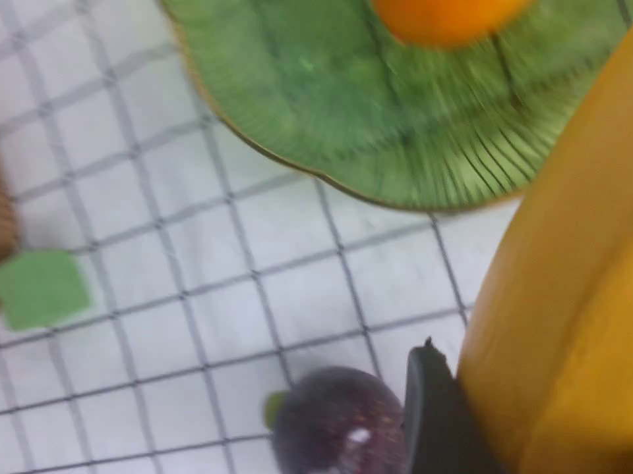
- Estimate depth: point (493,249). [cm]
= 27.1
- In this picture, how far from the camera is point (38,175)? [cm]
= 34.6
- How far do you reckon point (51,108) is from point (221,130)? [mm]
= 109
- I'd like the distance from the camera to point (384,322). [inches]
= 11.4
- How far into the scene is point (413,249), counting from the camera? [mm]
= 283
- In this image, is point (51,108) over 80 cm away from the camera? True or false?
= false
